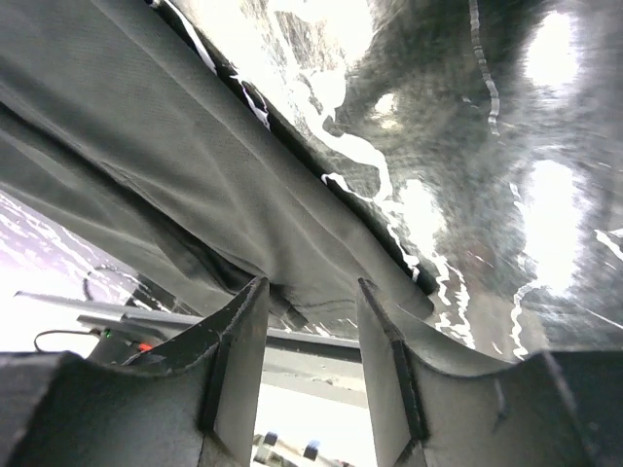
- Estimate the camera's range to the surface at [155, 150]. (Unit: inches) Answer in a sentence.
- Seen from the camera, the surface at [155, 150] lies at a depth of 7.6 inches.
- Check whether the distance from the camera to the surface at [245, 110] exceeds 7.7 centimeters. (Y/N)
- Y
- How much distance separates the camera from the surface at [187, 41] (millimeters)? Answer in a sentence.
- From the lens, the surface at [187, 41] is about 138 millimeters away.
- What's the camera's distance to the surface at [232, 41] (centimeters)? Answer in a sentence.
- The surface at [232, 41] sits 13.2 centimeters from the camera.
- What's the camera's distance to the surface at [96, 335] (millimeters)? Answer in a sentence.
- The surface at [96, 335] is at a depth of 576 millimeters.
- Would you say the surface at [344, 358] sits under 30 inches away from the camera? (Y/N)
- Y
